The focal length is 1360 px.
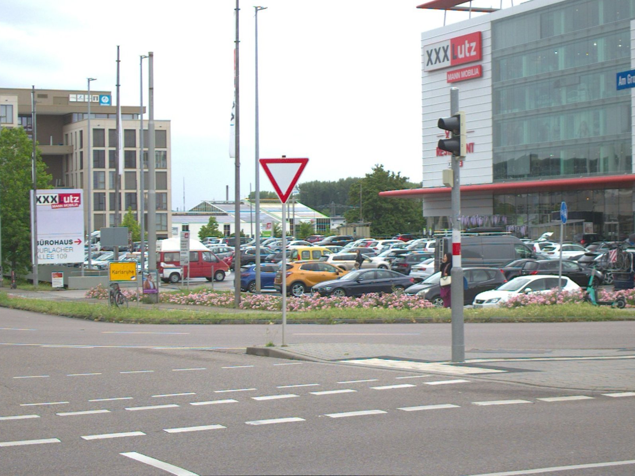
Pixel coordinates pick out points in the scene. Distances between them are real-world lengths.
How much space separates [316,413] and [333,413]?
181 mm

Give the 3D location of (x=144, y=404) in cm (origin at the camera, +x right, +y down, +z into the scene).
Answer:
(-182, 174, 1427)

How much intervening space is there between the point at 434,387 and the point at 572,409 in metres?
2.36

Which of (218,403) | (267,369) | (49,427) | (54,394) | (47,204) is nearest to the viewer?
(49,427)

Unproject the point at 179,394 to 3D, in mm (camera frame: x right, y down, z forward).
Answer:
(-1540, 1737, 15219)

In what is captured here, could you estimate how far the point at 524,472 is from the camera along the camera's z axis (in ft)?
29.4

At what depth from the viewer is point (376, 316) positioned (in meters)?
33.5

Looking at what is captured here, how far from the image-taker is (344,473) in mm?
9116

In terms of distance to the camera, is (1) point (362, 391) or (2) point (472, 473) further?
(1) point (362, 391)

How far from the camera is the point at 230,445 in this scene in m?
10.8

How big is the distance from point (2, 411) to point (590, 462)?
270 inches

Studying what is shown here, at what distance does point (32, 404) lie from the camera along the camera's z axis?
581 inches

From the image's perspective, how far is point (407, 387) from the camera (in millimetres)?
14845

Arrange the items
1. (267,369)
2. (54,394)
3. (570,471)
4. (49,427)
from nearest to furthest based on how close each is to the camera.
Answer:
(570,471) → (49,427) → (54,394) → (267,369)

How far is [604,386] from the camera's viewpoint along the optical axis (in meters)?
14.0

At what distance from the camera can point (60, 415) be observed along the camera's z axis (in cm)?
1350

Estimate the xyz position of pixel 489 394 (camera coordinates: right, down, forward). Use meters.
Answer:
(1.72, 1.56, 13.70)

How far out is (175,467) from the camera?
978 centimetres

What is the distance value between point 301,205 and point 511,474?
13.0 m

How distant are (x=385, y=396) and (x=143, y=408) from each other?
2.47 meters

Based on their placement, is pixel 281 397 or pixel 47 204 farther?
pixel 47 204

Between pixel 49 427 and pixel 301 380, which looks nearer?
pixel 49 427

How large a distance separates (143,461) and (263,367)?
8904mm
